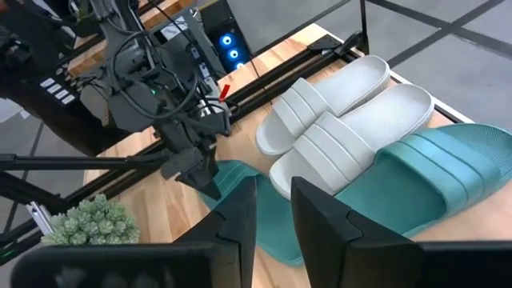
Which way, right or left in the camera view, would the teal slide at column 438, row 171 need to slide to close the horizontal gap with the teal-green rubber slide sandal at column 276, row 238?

Left

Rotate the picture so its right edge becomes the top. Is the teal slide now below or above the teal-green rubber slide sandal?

Above

